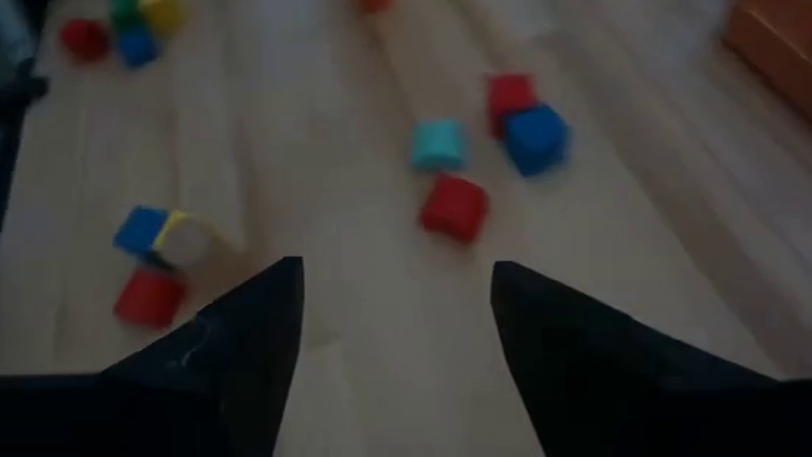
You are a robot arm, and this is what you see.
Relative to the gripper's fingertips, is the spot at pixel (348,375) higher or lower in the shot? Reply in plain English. In the shot, the spot at pixel (348,375) appears lower than the gripper's fingertips.
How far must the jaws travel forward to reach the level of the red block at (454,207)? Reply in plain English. The approach-axis offset between the TCP and the red block at (454,207) is 0.172 meters.
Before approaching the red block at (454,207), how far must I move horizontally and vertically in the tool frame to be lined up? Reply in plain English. The alignment correction needed for the red block at (454,207) in gripper coordinates is 0.047 meters to the right and 0.053 meters down.
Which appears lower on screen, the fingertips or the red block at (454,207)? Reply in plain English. The fingertips are lower in the image.
